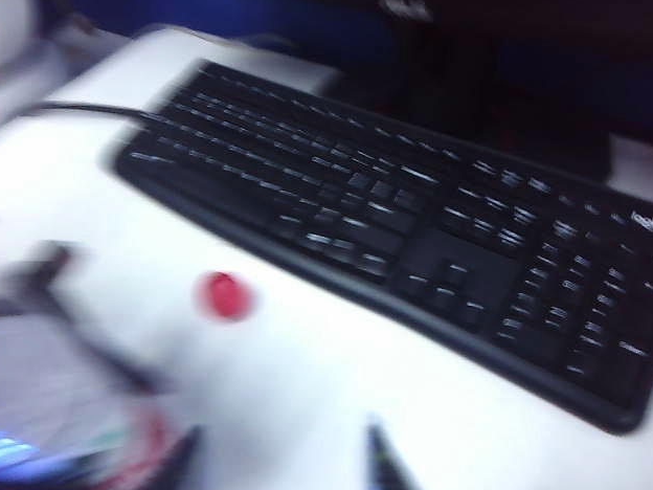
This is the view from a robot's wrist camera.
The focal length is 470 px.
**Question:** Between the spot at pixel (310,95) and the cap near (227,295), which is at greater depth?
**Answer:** the spot at pixel (310,95)

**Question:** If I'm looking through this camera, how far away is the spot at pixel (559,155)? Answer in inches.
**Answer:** 14.4in

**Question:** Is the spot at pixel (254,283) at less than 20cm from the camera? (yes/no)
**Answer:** no

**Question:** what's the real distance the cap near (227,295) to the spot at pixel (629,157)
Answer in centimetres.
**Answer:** 32.8cm

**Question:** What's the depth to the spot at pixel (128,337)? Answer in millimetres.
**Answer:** 327mm

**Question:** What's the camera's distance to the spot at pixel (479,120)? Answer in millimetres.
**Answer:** 375mm

